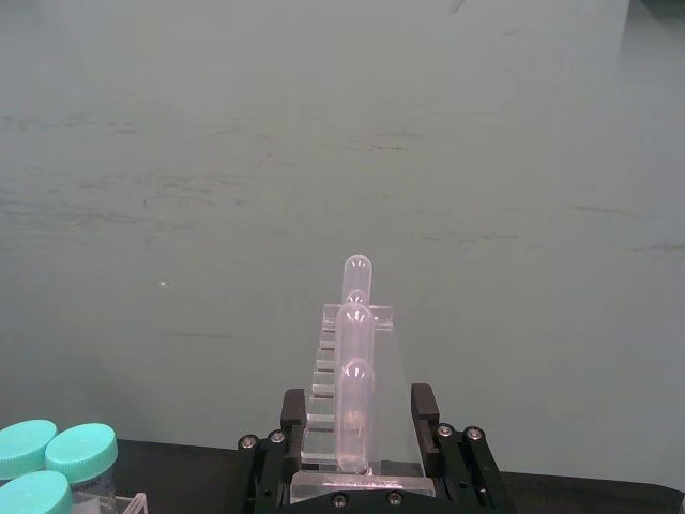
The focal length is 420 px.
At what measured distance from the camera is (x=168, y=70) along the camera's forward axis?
56.4cm

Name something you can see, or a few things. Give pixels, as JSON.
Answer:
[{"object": "rack", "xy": [323, 391]}]

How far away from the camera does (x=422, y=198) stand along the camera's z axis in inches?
23.05

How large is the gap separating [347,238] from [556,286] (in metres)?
0.31

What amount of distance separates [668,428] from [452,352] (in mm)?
371

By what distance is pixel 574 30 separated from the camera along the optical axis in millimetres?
520

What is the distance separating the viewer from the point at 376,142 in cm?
56.9

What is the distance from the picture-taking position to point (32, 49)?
57.2 centimetres

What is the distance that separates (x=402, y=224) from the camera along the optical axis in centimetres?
59.9

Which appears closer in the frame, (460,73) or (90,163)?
(460,73)

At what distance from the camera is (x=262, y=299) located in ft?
2.15

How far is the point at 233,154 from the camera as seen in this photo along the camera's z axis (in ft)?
1.94

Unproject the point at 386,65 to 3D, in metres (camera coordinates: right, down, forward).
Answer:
(0.059, -0.249, 0.543)

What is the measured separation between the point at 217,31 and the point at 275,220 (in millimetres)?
258

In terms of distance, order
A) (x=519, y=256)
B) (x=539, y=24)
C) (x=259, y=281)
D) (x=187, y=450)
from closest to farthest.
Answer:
(x=187, y=450)
(x=539, y=24)
(x=519, y=256)
(x=259, y=281)

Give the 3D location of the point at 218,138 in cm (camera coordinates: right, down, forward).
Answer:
(-17.0, -16.6, 58.6)

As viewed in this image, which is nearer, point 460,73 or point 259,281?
point 460,73

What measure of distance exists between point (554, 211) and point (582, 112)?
0.13m
